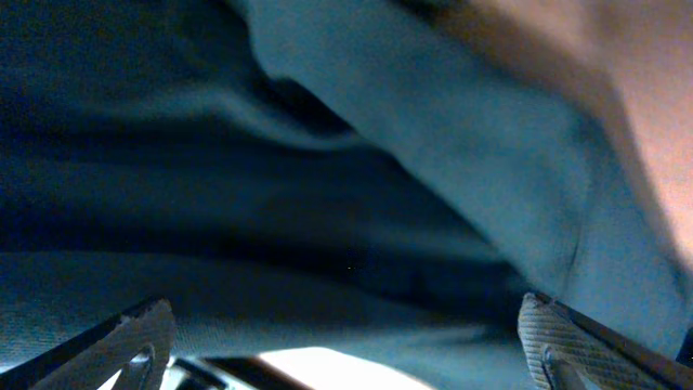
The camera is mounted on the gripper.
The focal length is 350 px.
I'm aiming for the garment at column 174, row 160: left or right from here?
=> I'd say left.
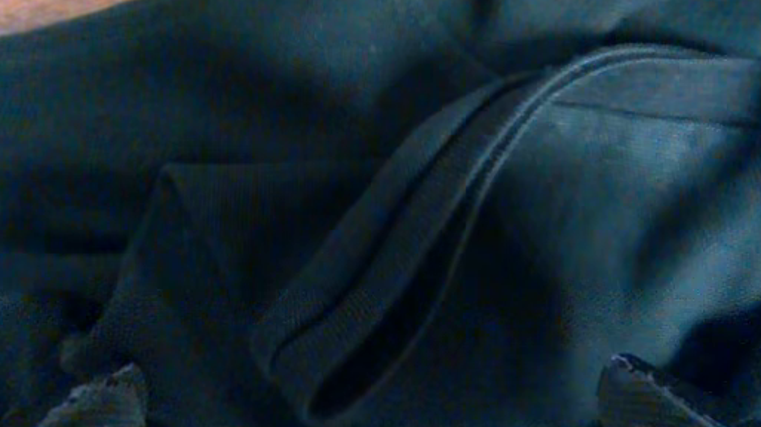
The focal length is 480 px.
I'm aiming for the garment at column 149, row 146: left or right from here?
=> I'd say left.
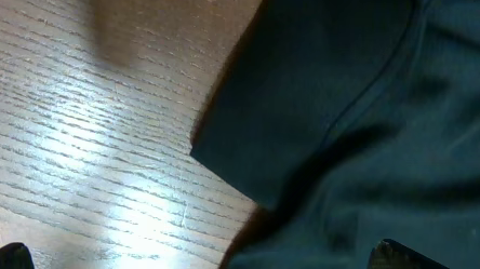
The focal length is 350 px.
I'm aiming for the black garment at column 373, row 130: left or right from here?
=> I'd say right.
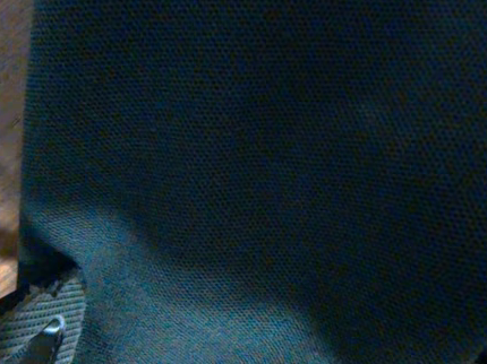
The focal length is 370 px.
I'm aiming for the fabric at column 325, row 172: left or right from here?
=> I'd say right.
